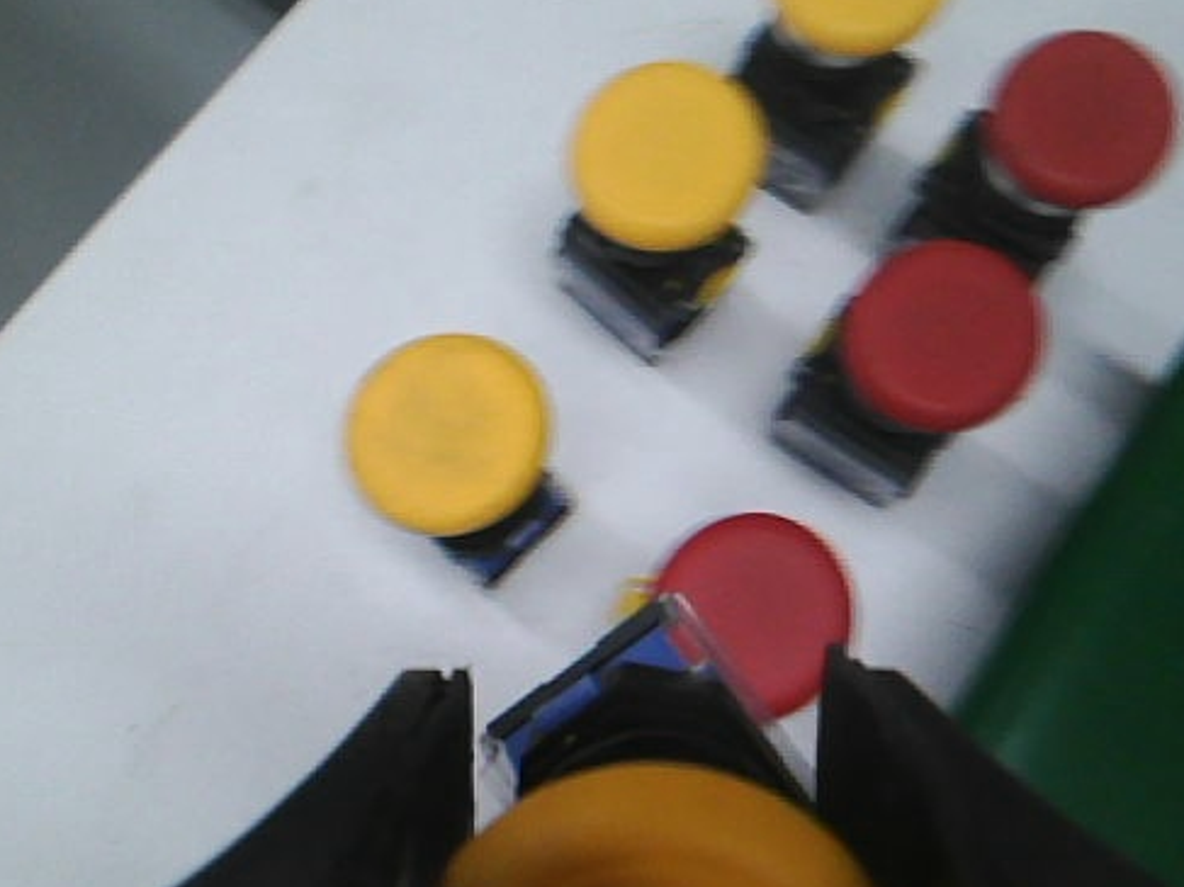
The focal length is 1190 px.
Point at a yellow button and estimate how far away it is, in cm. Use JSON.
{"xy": [669, 139], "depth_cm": 22.9}
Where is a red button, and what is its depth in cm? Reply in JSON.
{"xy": [1080, 127], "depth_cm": 23.4}
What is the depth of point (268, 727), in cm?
27.9
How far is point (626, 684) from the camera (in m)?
0.130
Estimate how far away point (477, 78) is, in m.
0.314
